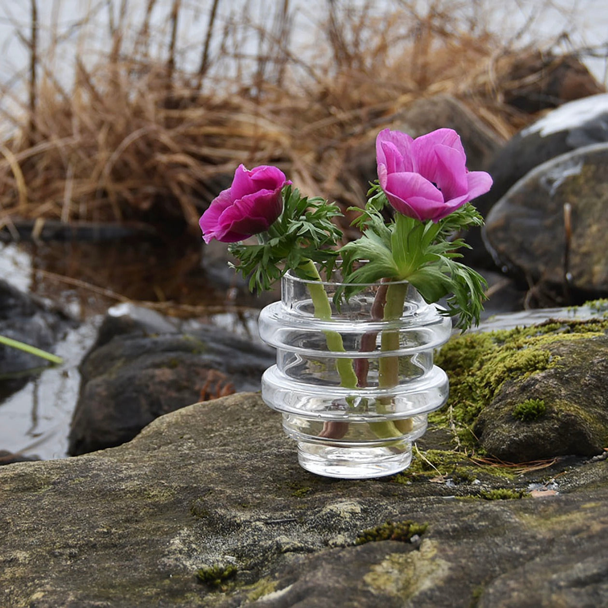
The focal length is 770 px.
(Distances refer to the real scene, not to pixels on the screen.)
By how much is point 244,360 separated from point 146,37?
416cm

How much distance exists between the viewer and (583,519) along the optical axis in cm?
114

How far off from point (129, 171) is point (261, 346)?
3.75 metres

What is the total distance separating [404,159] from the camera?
4.49 ft

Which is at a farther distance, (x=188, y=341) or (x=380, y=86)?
(x=380, y=86)

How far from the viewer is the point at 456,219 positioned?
141 cm

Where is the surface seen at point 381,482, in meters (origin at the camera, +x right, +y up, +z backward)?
(0.15, -0.34, -1.48)

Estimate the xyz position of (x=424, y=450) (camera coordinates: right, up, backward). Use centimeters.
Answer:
(26, -32, -167)

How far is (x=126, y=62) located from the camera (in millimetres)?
6578

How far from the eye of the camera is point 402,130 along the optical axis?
523 centimetres

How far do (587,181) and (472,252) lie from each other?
1.23 meters

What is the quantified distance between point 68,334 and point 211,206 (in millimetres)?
3292

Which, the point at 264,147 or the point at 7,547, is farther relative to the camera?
the point at 264,147

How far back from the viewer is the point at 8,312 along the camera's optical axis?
14.1 ft

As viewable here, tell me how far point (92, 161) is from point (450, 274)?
593 centimetres

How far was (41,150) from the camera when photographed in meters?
6.95

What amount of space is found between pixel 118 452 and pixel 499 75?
19.1 feet

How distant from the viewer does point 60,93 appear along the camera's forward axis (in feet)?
22.7

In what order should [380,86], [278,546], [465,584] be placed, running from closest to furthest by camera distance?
1. [465,584]
2. [278,546]
3. [380,86]

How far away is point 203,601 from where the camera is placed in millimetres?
1150

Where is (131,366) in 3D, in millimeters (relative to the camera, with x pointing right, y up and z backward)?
(-719, -263, -3215)

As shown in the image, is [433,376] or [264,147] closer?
[433,376]

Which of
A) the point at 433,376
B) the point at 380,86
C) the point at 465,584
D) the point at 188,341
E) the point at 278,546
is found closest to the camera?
the point at 465,584
